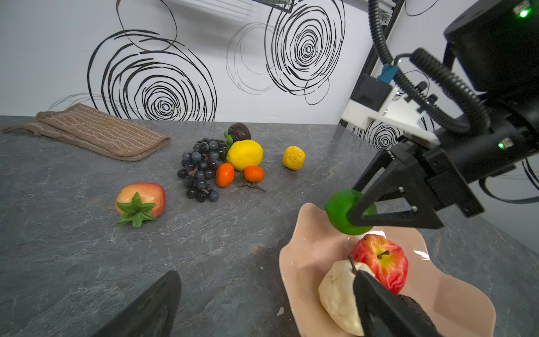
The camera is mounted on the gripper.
Would nudging the camera leftward bring the red apple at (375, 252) closer to the middle of the view?
=> no
Suppose the planner mirrors the frame horizontally. Which side, right or left, holds the red apple?
=> left
